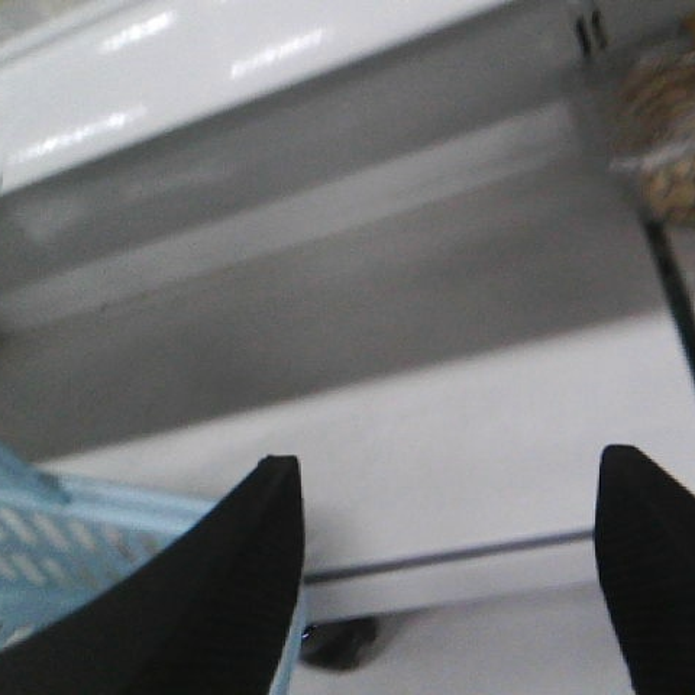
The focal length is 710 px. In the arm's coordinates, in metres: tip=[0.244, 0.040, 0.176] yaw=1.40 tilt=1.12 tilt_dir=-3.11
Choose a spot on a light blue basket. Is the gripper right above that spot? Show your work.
Light blue basket: pixel (64, 536)
Spot straight below the gripper: below the picture
Error right in the picture ≈ -0.265 m
Error up in the picture ≈ 0.099 m
Picture right, in the arm's axes = (cos(yaw), sin(yaw)) = (cos(1.40), sin(1.40)) = (0.170, 0.985)
Picture up, in the arm's axes = (-sin(yaw), cos(yaw)) = (-0.985, 0.170)
Move = error right × picture right + error up × picture up = -0.265 × (0.170, 0.985) + 0.099 × (-0.985, 0.170) = (-0.143, -0.244) m
Target = tip + move = (0.244, 0.040) + (-0.143, -0.244) = (0.101, -0.204) m
Distance to move = √((-0.143)² + (-0.244)²) = 0.283 m
Lined up (within 0.02 m)? 0.283 ≥ 0.02, so no
